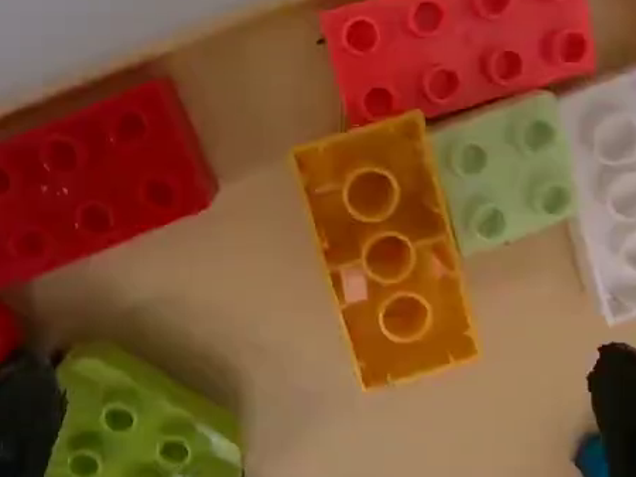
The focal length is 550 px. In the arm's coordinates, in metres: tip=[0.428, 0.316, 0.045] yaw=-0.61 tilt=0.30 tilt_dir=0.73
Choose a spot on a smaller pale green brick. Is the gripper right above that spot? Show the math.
Smaller pale green brick: at (505, 173)
Spot straight below the gripper: (312, 264)
Error right in the picture ~ 0.047 m
Error up in the picture ~ 0.028 m
Picture right, in the arm's axes = (cos(yaw), sin(yaw)) = (cos(-0.61), sin(-0.61)) = (0.820, -0.573)
Picture up, in the arm's axes = (-sin(yaw), cos(yaw)) = (0.573, 0.820)
Move = error right * picture right + error up * picture up = 0.047 * (0.820, -0.573) + 0.028 * (0.573, 0.820) = (0.055, -0.004) m
Target = tip + move = (0.428, 0.316) + (0.055, -0.004) = (0.483, 0.312) m
Distance to move = sqrt(0.055**2 + (-0.004)**2) = 0.055 m
Lined up (within 0.02 m)? 0.055 >= 0.02, so no
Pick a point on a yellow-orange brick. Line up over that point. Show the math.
Yellow-orange brick: at (387, 258)
Spot straight below the gripper: (312, 264)
Error right in the picture ~ 0.017 m
Error up in the picture ~ 0.008 m
Picture right, in the arm's axes = (cos(yaw), sin(yaw)) = (cos(-0.61), sin(-0.61)) = (0.820, -0.573)
Picture up, in the arm's axes = (-sin(yaw), cos(yaw)) = (0.573, 0.820)
Move = error right * picture right + error up * picture up = 0.017 * (0.820, -0.573) + 0.008 * (0.573, 0.820) = (0.019, -0.003) m
Target = tip + move = (0.428, 0.316) + (0.019, -0.003) = (0.447, 0.313) m
Distance to move = sqrt(0.019**2 + (-0.003)**2) = 0.019 m
Lined up before moving (within 0.02 m)? 0.019 < 0.02, so yes
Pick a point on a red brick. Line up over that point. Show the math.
Red brick: at (469, 30)
Spot straight below the gripper: (312, 264)
Error right in the picture ~ 0.039 m
Error up in the picture ~ 0.063 m
Picture right, in the arm's axes = (cos(yaw), sin(yaw)) = (cos(-0.61), sin(-0.61)) = (0.820, -0.573)
Picture up, in the arm's axes = (-sin(yaw), cos(yaw)) = (0.573, 0.820)
Move = error right * picture right + error up * picture up = 0.039 * (0.820, -0.573) + 0.063 * (0.573, 0.820) = (0.068, 0.029) m
Target = tip + move = (0.428, 0.316) + (0.068, 0.029) = (0.496, 0.345) m
Distance to move = sqrt(0.068**2 + 0.029**2) = 0.074 m
Lined up before moving (within 0.02 m)? 0.074 >= 0.02, so no
